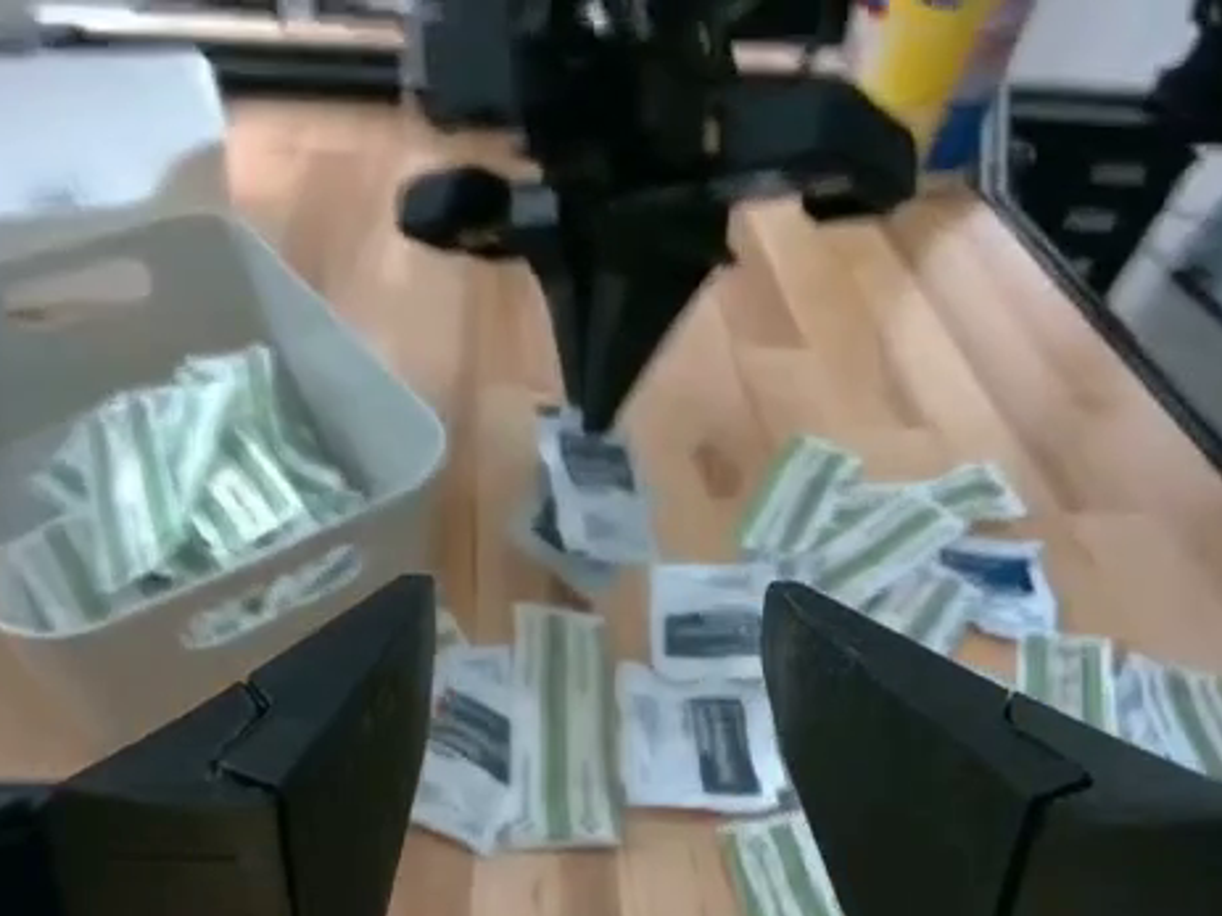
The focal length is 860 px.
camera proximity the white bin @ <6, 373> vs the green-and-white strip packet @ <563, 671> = green-and-white strip packet
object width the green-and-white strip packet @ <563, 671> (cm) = 3.2
